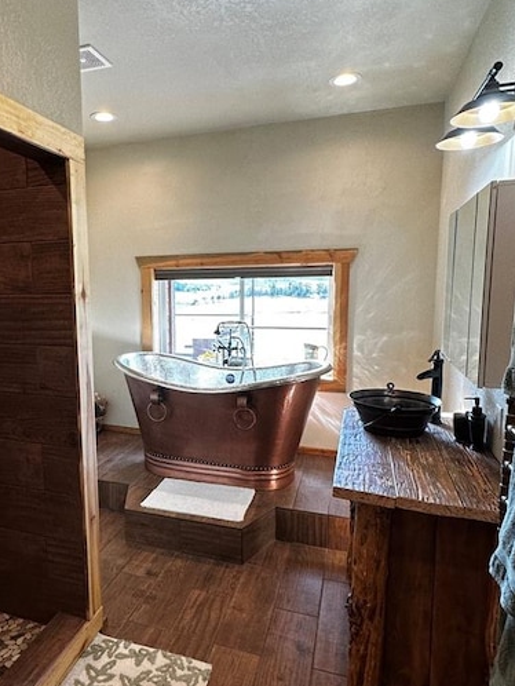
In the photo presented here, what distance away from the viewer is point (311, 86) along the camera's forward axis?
9.50 ft

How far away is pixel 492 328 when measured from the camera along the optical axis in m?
1.56

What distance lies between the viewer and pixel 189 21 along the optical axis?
2035mm

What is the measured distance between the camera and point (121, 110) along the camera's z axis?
303cm

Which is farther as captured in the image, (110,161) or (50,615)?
(110,161)

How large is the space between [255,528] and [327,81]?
276cm

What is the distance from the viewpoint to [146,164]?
3725 mm

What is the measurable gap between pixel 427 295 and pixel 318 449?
4.80ft

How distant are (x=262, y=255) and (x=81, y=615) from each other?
2.79 metres

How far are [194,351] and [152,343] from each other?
1.31 feet

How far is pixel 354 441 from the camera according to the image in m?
1.97

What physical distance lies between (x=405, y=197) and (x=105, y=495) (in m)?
3.07

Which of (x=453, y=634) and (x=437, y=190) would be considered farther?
(x=437, y=190)

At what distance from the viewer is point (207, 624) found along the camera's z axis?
2011 millimetres

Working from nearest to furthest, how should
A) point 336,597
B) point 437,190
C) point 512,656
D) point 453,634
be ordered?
point 512,656 → point 453,634 → point 336,597 → point 437,190

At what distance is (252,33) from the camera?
220 cm

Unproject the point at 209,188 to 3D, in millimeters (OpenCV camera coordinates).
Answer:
(-441, -1301, 3666)

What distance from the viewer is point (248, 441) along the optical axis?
297 cm

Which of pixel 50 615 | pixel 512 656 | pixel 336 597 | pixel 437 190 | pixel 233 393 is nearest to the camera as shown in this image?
pixel 512 656

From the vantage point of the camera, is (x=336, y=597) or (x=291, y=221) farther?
(x=291, y=221)

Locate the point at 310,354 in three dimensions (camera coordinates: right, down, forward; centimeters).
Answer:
(39, 10, 376)

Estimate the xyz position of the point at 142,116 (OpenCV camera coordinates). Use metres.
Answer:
(-0.89, -1.69, 3.16)

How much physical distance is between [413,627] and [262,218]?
2906mm
